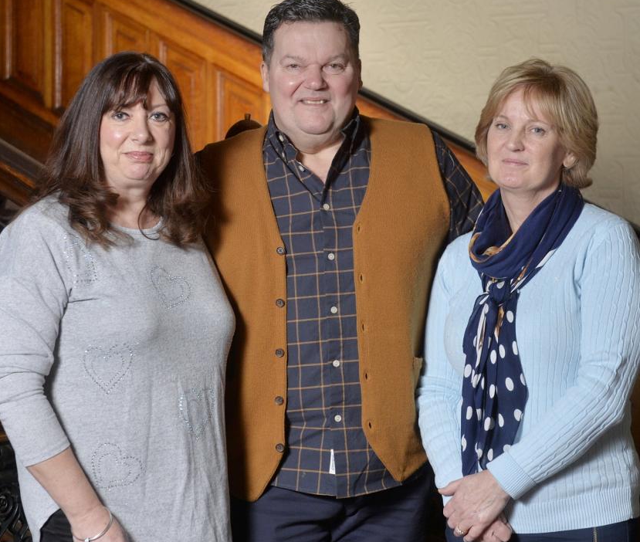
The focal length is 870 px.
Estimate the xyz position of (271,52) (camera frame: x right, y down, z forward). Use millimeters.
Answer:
(-116, -522, 2063)

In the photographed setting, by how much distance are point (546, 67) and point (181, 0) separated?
7.38 feet

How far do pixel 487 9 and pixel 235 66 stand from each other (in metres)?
1.05

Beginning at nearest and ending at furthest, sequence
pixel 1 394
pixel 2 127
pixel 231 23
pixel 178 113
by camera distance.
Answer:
pixel 1 394, pixel 178 113, pixel 231 23, pixel 2 127

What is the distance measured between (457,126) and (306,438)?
2.02 metres

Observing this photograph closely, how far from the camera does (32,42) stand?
412cm

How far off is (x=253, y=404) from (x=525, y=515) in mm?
632

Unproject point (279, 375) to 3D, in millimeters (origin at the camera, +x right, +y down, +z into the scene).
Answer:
(-90, 234, 1935)

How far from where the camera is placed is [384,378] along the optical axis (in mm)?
1967

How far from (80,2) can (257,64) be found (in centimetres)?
103

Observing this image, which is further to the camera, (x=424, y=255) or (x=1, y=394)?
(x=424, y=255)

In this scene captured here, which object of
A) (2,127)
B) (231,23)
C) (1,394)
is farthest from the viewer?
(2,127)

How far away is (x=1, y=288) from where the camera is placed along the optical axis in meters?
1.52

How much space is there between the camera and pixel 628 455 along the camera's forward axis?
1.71 m

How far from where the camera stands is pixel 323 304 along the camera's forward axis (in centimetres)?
196

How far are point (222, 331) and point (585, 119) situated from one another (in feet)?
2.82

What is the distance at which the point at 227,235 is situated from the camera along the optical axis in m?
2.01

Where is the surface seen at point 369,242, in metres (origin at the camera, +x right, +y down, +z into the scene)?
(0.11, -0.07, 1.99)

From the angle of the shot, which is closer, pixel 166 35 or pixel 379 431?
pixel 379 431

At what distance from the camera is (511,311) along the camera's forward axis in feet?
5.66

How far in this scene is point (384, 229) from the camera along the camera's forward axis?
2015 mm

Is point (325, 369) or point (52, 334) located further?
point (325, 369)

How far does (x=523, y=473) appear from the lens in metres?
1.64
